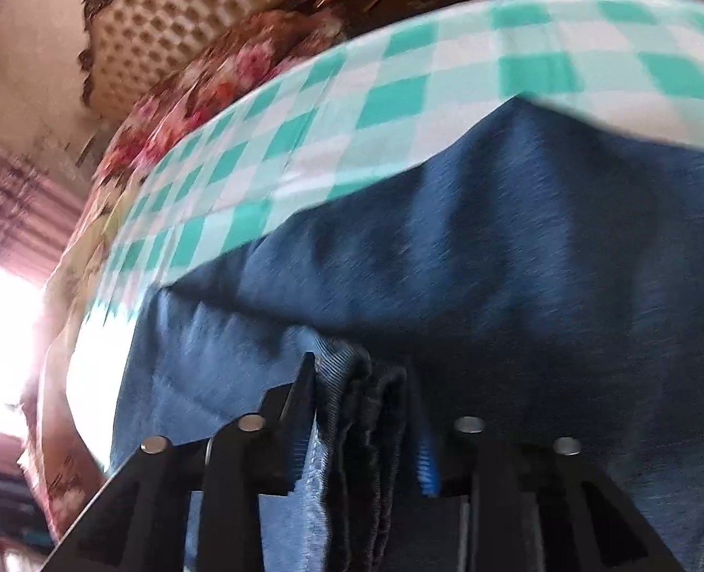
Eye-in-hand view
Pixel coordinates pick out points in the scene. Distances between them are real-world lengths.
I'm wondering how far the spot at (195, 195) is from the spot at (276, 501). Don't use digits. -> Thirty-seven centimetres.
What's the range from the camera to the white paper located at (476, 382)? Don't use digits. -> Not in view.
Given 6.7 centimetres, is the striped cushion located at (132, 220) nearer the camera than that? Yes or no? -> No striped cushion in this image.
What's the camera's distance to the spot at (586, 157)? Don't use digits. -> Ten centimetres.
